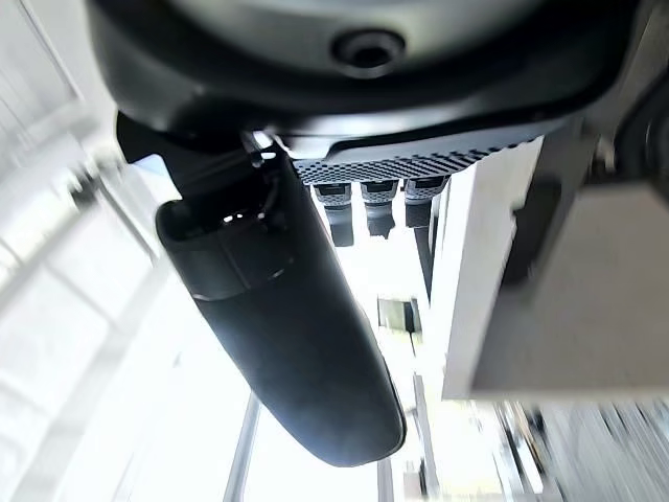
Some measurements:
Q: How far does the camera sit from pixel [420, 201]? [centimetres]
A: 14.8 centimetres
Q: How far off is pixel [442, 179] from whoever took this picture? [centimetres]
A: 12.3 centimetres
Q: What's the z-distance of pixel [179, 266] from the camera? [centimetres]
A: 6.3 centimetres
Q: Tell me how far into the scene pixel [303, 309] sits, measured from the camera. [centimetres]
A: 6.8 centimetres
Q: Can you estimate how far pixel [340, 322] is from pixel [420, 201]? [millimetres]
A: 96 millimetres
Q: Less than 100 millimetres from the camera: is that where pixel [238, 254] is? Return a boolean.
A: true
